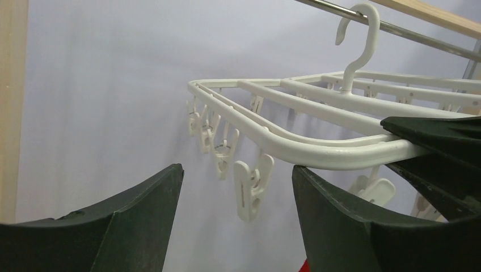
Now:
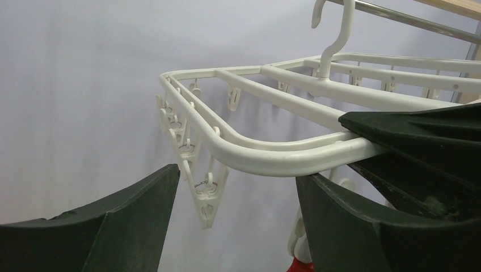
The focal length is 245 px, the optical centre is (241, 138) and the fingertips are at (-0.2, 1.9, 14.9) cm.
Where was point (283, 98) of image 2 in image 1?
[314, 106]
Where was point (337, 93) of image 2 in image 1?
[360, 105]
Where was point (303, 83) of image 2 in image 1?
[325, 95]
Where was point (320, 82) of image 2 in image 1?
[343, 95]
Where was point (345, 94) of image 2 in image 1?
[369, 106]
